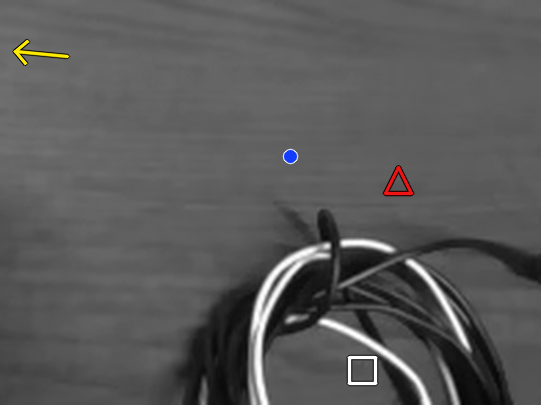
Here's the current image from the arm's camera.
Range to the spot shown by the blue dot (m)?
~0.471 m
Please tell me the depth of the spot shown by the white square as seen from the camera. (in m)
~0.415 m
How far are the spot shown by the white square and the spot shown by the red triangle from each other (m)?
~0.119 m
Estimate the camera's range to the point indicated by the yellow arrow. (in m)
~0.438 m
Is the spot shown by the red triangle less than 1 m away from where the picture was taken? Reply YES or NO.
YES
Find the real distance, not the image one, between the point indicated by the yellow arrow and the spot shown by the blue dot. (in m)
~0.151 m
